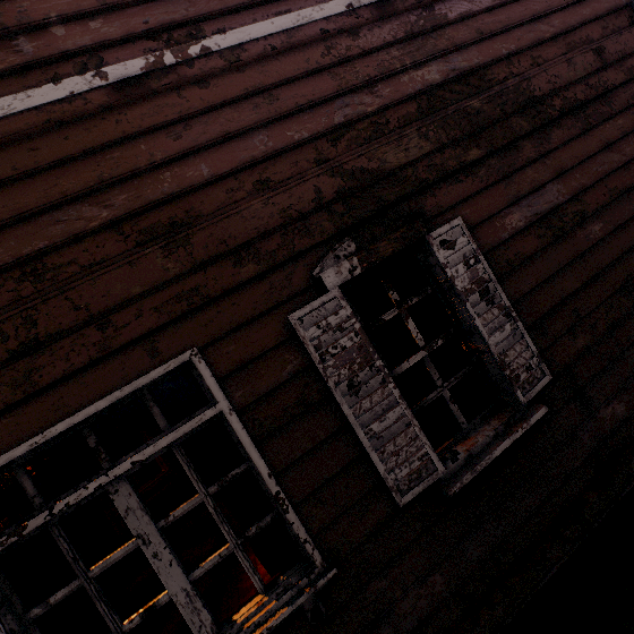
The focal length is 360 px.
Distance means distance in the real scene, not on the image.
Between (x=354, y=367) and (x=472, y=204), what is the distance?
158cm

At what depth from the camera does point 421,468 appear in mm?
2291

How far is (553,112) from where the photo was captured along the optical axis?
10.2ft

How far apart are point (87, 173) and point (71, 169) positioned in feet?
0.28

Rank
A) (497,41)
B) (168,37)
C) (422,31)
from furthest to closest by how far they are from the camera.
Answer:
(497,41) > (422,31) > (168,37)

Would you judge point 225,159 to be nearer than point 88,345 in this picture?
No

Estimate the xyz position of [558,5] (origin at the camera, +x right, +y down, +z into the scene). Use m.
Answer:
(2.18, -2.82, 3.32)

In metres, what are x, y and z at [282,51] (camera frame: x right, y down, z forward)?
(-0.24, -1.82, 2.50)

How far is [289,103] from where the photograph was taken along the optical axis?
8.04 ft

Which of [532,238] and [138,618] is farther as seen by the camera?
[532,238]

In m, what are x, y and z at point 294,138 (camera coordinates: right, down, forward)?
(-0.15, -1.19, 2.43)

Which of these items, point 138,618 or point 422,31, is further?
point 422,31

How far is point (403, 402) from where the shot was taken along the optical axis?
7.55ft

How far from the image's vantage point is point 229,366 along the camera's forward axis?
2.11 meters

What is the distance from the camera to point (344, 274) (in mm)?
2338

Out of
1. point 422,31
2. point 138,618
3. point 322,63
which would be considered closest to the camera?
point 138,618

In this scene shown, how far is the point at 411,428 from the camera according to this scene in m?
2.30

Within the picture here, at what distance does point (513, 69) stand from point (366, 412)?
3.11 m

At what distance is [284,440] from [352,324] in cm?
82

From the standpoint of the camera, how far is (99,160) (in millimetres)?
2082

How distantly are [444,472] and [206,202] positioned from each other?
2262 millimetres

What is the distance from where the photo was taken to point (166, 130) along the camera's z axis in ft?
7.27

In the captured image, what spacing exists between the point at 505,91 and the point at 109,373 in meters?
3.59
